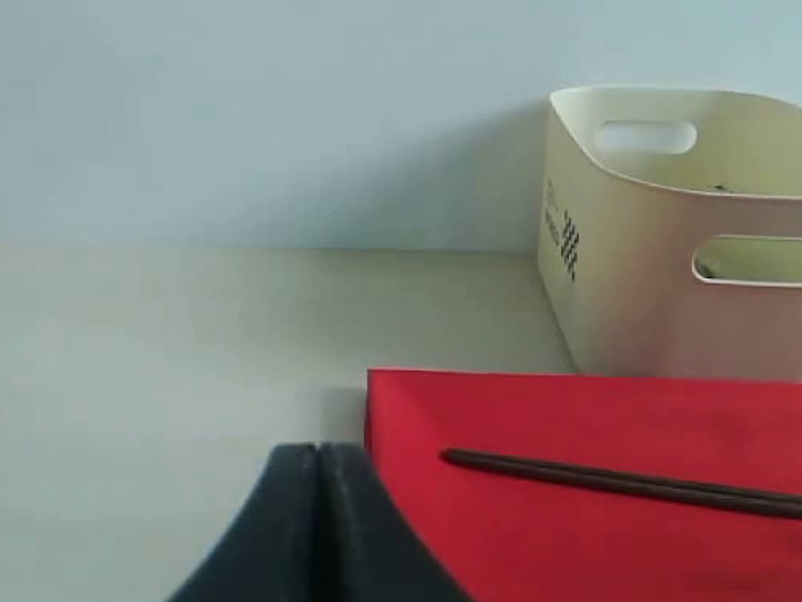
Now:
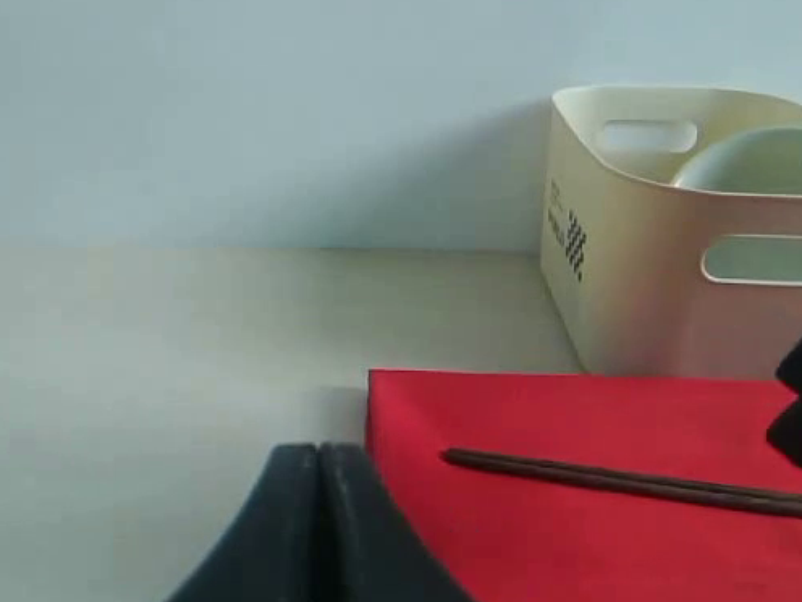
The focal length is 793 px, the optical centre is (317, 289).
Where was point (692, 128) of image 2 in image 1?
[692, 130]
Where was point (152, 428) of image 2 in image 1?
[151, 429]
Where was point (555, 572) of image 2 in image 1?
[554, 572]
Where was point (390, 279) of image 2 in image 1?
[388, 279]
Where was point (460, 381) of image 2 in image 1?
[458, 381]
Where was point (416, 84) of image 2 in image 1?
[414, 85]
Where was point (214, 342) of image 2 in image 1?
[212, 342]
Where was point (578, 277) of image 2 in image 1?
[571, 277]
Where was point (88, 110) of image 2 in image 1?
[85, 110]
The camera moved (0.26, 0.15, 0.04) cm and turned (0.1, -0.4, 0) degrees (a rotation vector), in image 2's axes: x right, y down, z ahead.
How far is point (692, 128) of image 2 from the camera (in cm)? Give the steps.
Match in image 1: (692, 130)
Lens distortion: small
With the camera's turn undone = (692, 130) rotated by (-0.1, 0.4, 0) degrees = (699, 131)
Parallax in x = 699 - 692 = 7 px, too small to triangulate
Estimated depth ≈ 64.6 cm
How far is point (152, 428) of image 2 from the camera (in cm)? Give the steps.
Match in image 1: (151, 429)
Lens distortion: small
With the camera's turn undone = (151, 429) rotated by (-0.1, 0.4, 0) degrees = (157, 430)
Parallax in x = 157 - 152 = 5 px, too small to triangulate
Estimated depth ≈ 47.0 cm
